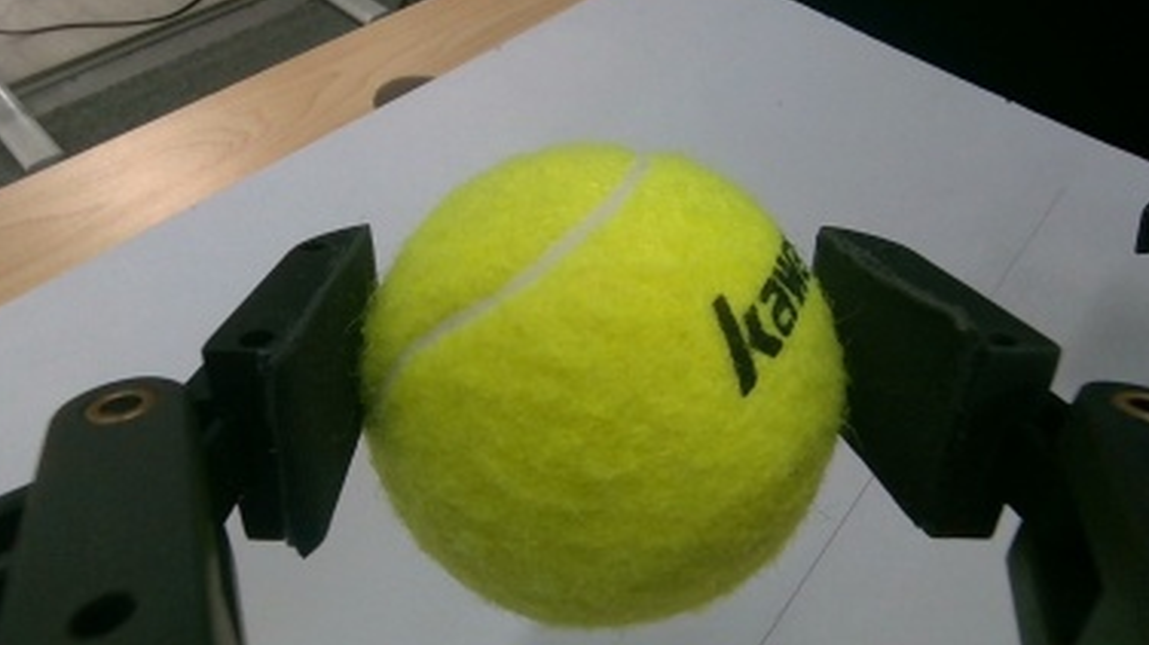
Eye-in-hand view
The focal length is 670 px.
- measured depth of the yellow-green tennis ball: 7.7 cm
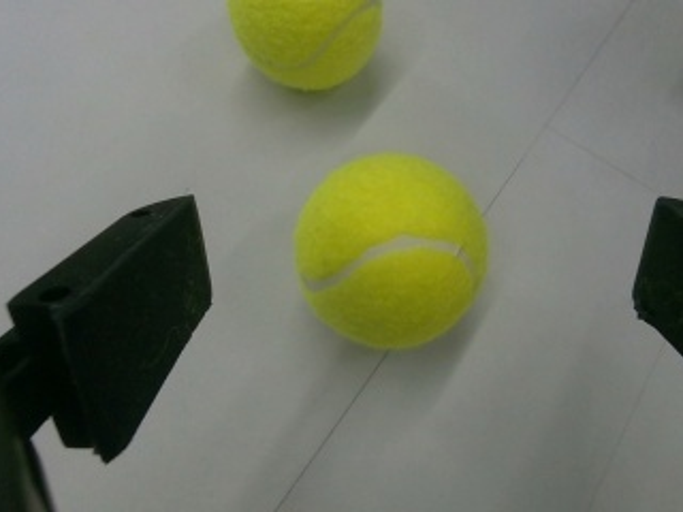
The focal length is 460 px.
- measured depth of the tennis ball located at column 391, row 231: 13.2 cm
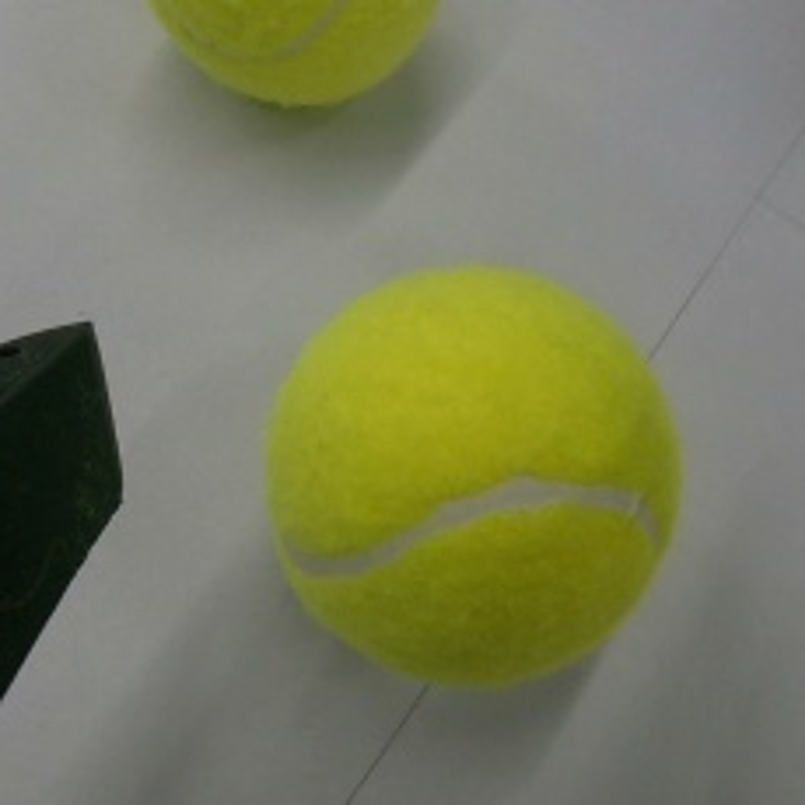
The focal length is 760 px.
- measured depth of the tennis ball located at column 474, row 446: 9.5 cm
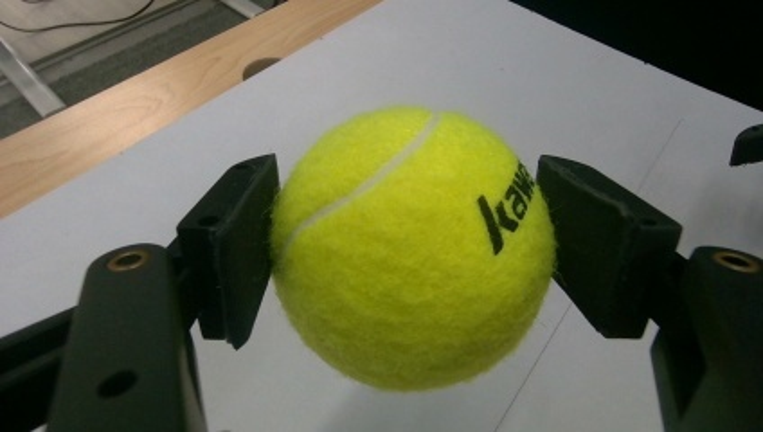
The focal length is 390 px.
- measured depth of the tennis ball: 7.8 cm
